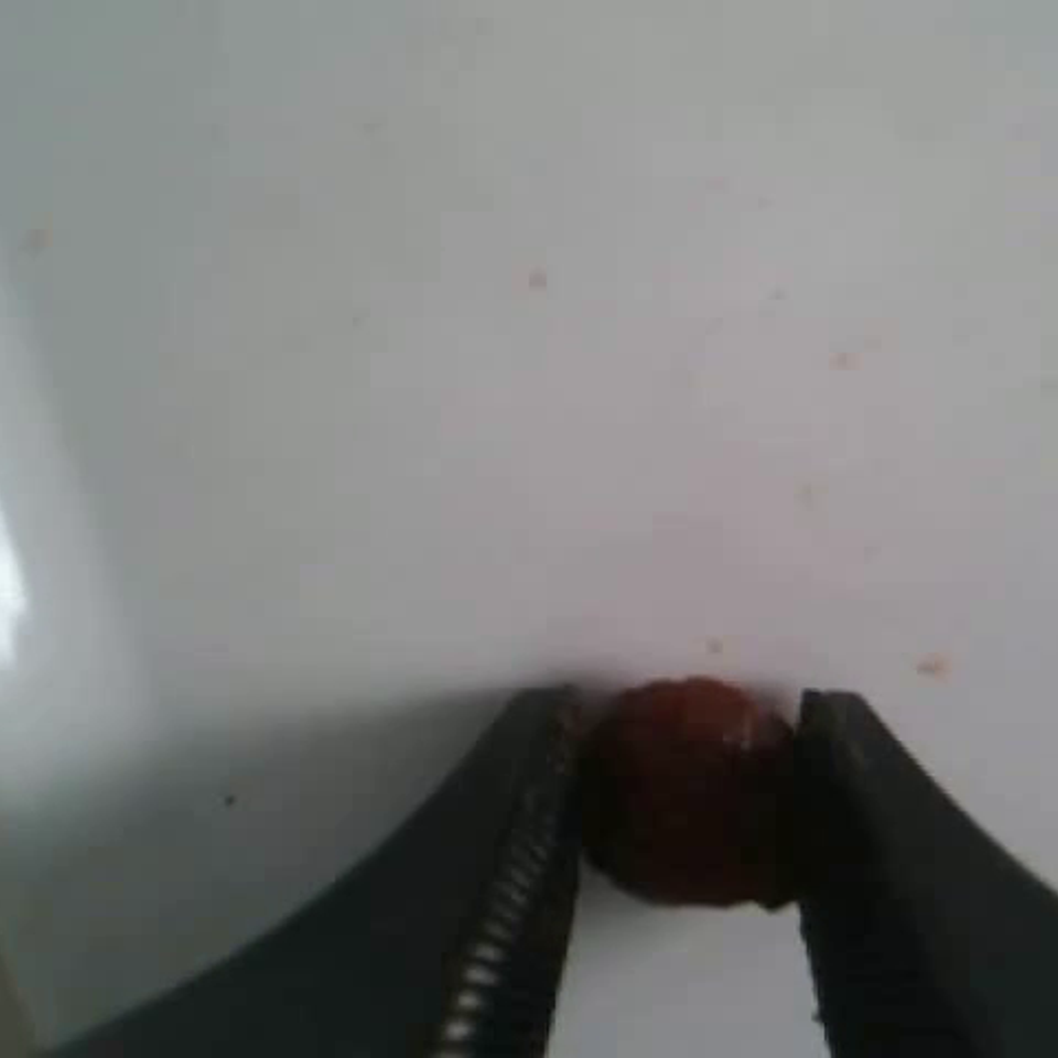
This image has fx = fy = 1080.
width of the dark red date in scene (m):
0.021
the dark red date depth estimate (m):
0.105
